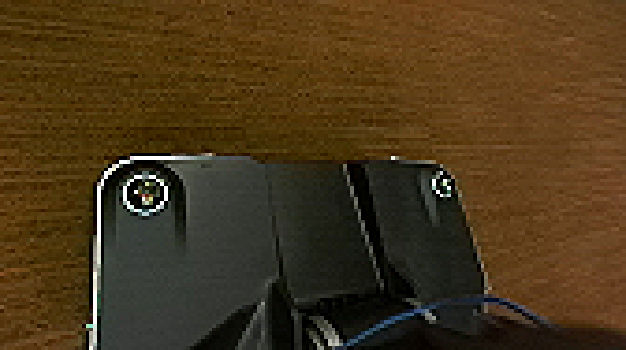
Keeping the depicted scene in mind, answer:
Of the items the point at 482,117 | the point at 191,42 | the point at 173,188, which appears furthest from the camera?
the point at 482,117

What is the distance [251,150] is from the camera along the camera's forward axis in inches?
29.25

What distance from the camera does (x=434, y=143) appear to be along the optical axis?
1.019 m

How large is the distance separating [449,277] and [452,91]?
25.42 inches

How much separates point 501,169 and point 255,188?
2.989 ft

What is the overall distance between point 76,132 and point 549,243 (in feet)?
4.557

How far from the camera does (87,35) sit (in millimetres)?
780

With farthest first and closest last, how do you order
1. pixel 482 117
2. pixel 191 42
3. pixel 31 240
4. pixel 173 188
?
1. pixel 482 117
2. pixel 191 42
3. pixel 31 240
4. pixel 173 188

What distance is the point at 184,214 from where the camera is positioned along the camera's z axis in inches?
18.48

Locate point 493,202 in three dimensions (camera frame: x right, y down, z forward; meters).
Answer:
(0.574, 0.090, 1.069)

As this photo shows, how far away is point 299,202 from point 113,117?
495 mm

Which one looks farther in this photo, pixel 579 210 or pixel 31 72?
pixel 579 210

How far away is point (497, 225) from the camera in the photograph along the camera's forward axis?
106.2cm

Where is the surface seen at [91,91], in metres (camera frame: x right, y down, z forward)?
(-0.502, -0.189, 0.761)

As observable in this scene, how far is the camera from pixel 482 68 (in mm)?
1143

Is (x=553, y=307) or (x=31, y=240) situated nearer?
(x=31, y=240)

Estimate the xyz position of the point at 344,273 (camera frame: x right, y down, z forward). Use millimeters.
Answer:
(53, 167, 568)

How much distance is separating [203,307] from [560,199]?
1261 millimetres

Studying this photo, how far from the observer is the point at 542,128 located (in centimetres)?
120.8

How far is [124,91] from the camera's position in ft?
2.594

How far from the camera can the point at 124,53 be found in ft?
2.646

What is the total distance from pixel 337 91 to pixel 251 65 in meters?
0.244

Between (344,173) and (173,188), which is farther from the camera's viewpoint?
(344,173)
